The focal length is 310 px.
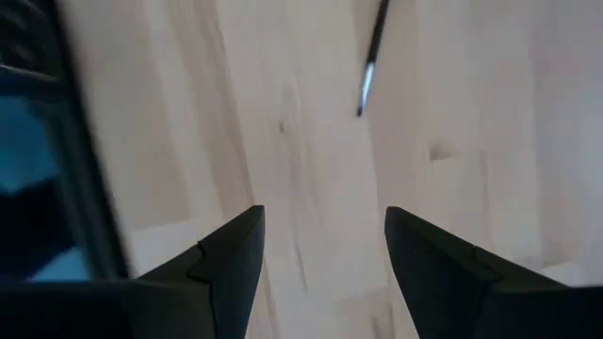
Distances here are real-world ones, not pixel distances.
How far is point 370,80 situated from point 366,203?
0.089m

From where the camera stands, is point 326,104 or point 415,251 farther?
point 326,104

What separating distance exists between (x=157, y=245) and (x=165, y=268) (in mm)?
165

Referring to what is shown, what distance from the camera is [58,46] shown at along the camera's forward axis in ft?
0.586

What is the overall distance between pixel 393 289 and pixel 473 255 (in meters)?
0.195

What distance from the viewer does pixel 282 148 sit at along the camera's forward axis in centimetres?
21.1

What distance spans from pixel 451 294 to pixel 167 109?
0.608ft

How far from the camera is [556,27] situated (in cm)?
22.9

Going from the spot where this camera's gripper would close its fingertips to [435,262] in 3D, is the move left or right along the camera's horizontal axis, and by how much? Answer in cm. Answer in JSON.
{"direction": "right", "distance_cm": 2.3}

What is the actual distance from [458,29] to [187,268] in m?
0.238

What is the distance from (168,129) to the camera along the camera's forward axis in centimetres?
19.7

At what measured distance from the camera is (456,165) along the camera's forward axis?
0.771 ft

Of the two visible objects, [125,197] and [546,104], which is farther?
[546,104]

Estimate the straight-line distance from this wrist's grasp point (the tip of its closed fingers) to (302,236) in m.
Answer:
0.120

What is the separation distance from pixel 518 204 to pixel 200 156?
0.255 metres

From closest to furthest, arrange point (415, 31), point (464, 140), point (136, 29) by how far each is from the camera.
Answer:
point (136, 29) < point (415, 31) < point (464, 140)

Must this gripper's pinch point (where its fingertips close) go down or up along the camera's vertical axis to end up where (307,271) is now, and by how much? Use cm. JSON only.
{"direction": "down", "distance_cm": 6.0}

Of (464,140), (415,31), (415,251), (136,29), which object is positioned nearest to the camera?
(415,251)

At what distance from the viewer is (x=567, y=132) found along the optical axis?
9.71 inches

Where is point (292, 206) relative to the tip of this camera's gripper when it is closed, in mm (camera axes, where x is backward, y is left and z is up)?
(-110, 16, -9)

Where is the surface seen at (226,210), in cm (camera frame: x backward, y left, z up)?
(-21.2, 5.1, -3.0)

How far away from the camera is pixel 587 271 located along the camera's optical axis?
275 mm

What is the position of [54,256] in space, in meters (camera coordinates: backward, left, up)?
(-0.197, 0.160, -0.058)

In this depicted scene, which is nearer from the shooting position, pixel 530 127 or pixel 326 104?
pixel 326 104

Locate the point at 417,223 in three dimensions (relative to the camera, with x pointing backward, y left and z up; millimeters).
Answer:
(-89, -35, -16)

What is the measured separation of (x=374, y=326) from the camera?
24.8cm

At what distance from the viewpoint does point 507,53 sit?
0.226 metres
